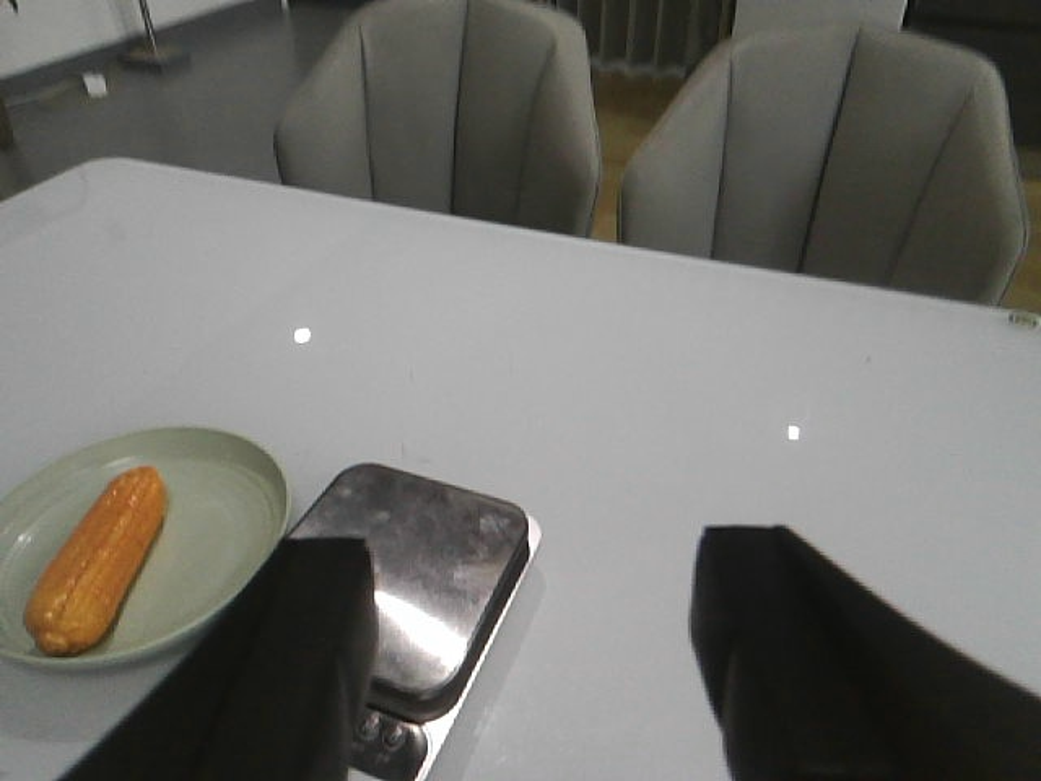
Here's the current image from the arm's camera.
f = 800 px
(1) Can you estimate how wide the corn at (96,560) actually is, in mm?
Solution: 45 mm
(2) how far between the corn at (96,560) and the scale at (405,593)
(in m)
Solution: 0.180 m
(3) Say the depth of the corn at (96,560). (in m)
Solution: 0.466 m
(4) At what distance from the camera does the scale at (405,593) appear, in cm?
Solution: 45.6 cm
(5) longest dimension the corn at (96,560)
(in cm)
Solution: 12.6 cm
